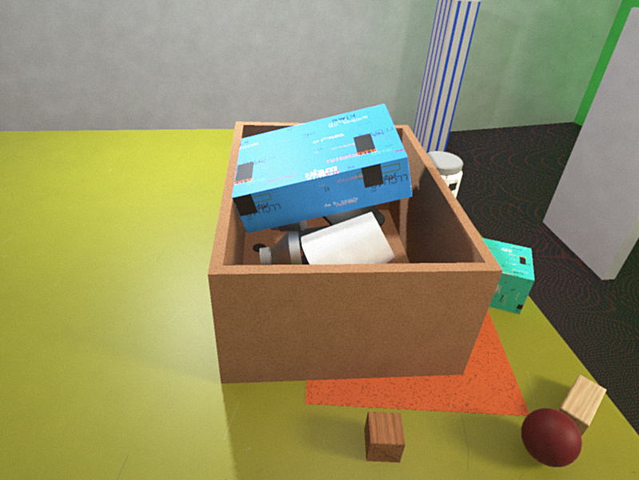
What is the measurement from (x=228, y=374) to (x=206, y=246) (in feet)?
0.923

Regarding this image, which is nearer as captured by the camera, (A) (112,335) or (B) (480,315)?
(B) (480,315)

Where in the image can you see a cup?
(348, 243)

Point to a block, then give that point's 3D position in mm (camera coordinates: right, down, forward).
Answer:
(383, 437), at (65, 199, 446)

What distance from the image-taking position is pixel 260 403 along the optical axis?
0.509 metres

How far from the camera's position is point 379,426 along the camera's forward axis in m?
0.455

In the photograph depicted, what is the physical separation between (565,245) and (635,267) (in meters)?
0.347

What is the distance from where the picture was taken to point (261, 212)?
0.562 m

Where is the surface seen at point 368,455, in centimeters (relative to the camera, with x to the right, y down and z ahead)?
(5.0, 22.1, 45.4)

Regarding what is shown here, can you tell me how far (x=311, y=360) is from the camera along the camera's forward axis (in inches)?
20.34

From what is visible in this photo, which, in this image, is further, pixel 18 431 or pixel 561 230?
pixel 561 230

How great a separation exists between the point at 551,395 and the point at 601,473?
0.094m

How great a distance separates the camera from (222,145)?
1.077 meters

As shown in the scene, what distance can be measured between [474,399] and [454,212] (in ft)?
0.742

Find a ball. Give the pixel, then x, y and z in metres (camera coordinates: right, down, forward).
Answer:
(551, 438), at (0.231, 0.197, 0.440)

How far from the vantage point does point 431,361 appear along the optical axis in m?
0.536

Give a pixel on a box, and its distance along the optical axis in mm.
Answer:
(320, 170), 547 mm

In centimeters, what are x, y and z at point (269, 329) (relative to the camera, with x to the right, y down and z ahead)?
(-5.4, 9.7, 48.0)

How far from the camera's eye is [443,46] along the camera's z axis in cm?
253.4

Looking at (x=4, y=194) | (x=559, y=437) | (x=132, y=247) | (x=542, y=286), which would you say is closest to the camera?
(x=559, y=437)

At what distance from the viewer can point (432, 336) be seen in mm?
510
